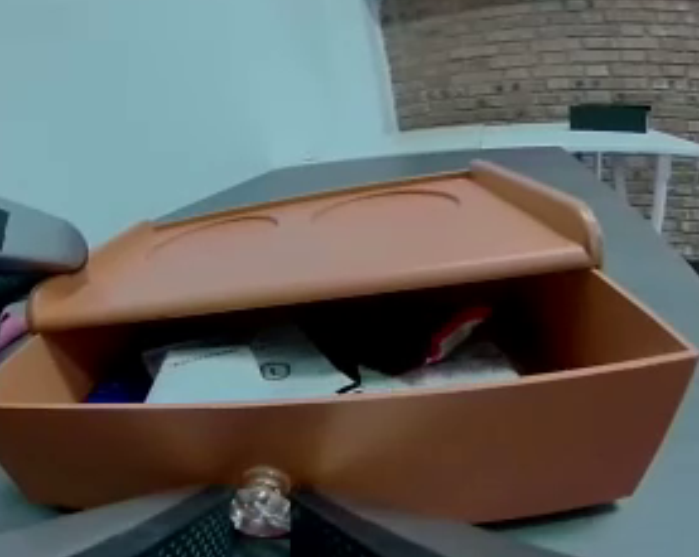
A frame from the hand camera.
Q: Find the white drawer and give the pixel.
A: I can't see the white drawer here.
Q: Point to a knob.
A: (261, 497)
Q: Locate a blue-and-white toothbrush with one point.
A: No blue-and-white toothbrush in view, so I can't say.
Q: Say which is nearer to the lens: point (450, 192) or point (97, 245).
A: Going with point (450, 192).
Q: Say the depth of the drawer at (498, 427). I need it in mm.
A: About 103 mm.
